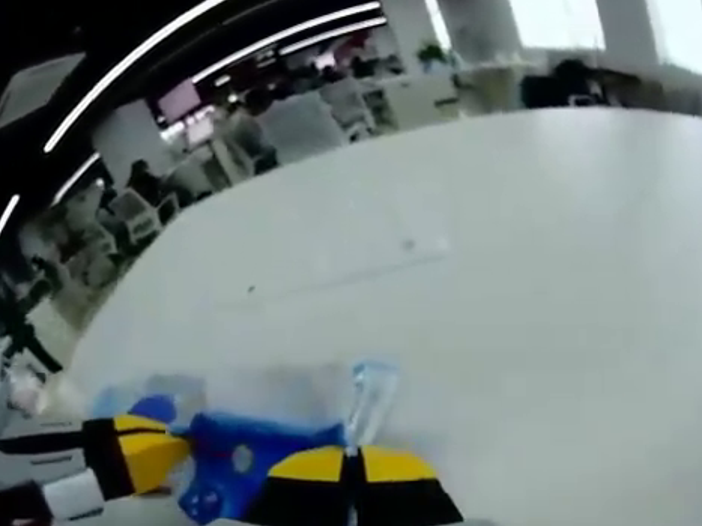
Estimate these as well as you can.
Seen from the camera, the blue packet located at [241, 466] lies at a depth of 128 millimeters.
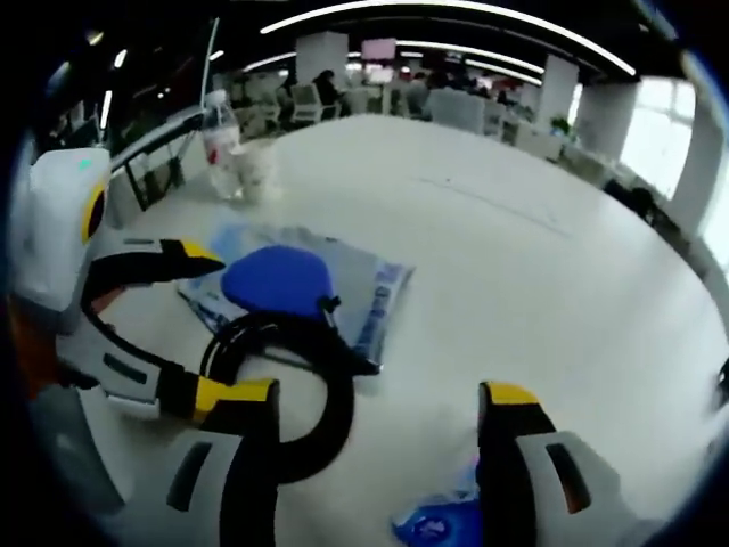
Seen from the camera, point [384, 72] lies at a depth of 2388 millimeters.
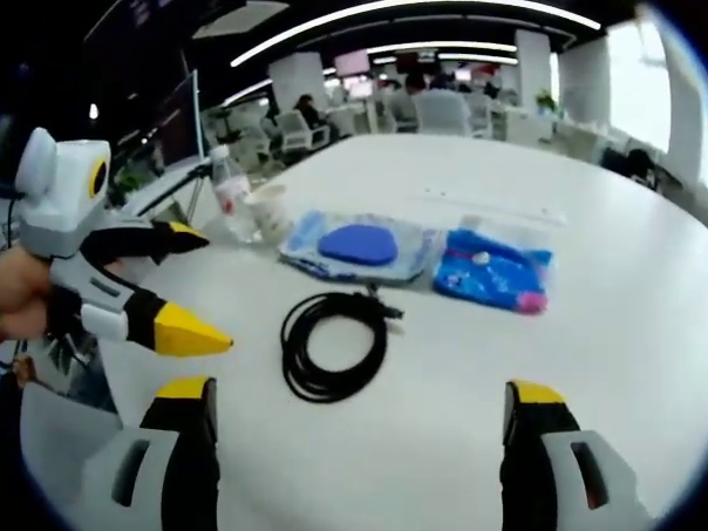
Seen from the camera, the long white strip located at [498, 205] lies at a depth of 379 millimeters.
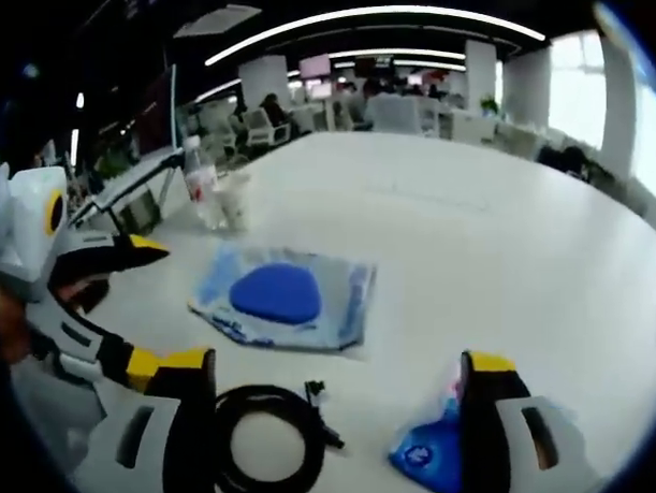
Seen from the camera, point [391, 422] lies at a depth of 135 millimeters.
